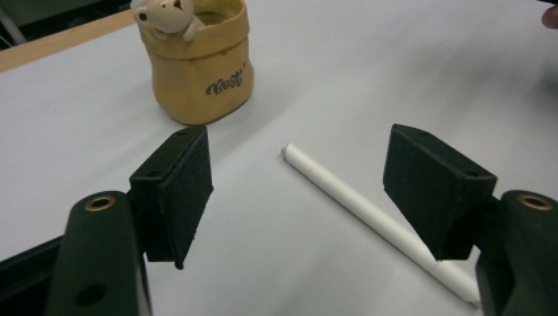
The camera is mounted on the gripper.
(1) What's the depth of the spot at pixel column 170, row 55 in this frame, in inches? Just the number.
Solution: 7.6
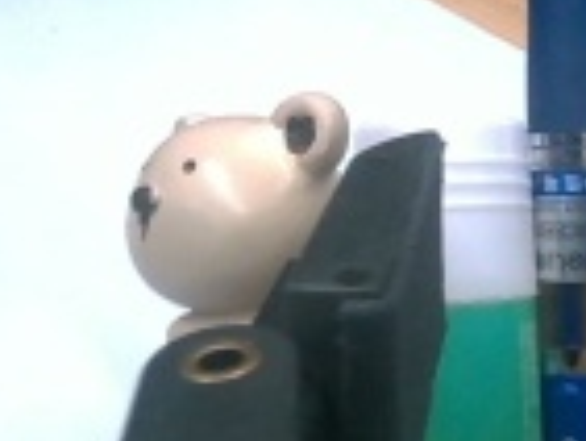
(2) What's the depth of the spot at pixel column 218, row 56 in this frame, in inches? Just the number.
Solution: 14.1
